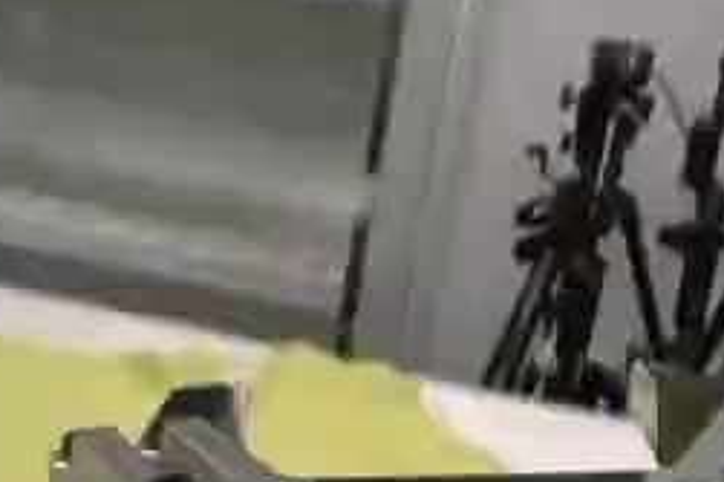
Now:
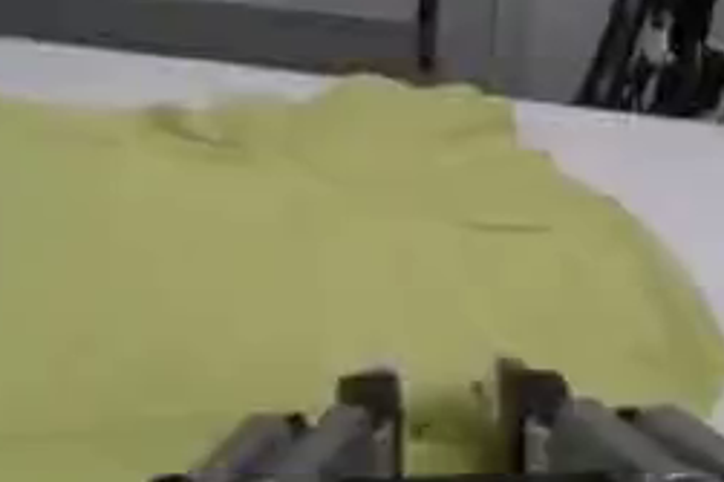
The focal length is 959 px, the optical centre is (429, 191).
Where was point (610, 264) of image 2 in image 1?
hidden
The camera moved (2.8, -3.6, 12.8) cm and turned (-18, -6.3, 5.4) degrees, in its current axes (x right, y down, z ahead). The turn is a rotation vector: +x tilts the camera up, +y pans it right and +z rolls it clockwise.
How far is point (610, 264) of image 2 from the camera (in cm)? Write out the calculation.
In image 1: hidden, so can't triangulate
Depth ≈ 36.6 cm
